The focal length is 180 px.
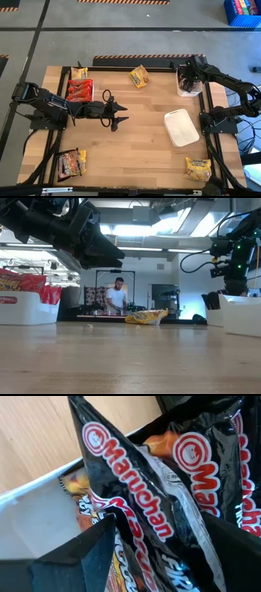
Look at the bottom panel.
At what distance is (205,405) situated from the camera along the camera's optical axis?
0.090 meters

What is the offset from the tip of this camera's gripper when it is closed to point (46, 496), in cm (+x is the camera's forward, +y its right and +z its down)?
(5.3, -9.0, -1.6)

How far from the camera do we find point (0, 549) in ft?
0.504

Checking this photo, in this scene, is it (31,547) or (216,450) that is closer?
(216,450)

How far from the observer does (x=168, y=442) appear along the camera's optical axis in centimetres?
9.6

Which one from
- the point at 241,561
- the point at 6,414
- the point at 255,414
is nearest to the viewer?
the point at 241,561

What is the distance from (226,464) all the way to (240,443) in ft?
0.046

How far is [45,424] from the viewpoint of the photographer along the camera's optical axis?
155mm

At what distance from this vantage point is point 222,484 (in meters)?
0.094

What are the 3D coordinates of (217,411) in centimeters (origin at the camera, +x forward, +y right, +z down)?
(8.7, 4.4, -4.1)

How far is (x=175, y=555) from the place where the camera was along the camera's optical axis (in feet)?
0.266

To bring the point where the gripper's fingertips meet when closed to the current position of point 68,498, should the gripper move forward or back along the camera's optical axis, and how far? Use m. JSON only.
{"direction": "forward", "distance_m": 0.059}

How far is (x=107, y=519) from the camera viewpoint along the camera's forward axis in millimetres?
95

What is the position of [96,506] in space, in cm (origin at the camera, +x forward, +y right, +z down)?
(9.9, -1.9, 0.7)

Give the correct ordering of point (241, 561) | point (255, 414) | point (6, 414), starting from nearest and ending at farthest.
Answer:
point (241, 561)
point (255, 414)
point (6, 414)

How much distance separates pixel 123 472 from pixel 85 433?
26 millimetres

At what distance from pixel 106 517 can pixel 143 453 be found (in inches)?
1.57

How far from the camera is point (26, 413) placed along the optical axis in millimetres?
149

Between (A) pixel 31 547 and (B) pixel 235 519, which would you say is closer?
(B) pixel 235 519

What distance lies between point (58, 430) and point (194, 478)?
0.415 ft

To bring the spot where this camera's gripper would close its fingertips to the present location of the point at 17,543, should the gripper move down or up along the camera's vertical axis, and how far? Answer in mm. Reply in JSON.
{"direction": "down", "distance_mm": 25}

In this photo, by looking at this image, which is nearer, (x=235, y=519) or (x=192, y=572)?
(x=192, y=572)

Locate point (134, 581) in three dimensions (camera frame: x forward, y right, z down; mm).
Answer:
(108, 2, 54)

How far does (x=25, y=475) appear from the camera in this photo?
0.505 ft

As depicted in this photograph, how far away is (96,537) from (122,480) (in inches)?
1.17

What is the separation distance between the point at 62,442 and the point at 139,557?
0.123 meters

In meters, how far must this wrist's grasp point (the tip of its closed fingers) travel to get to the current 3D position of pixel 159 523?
0.027
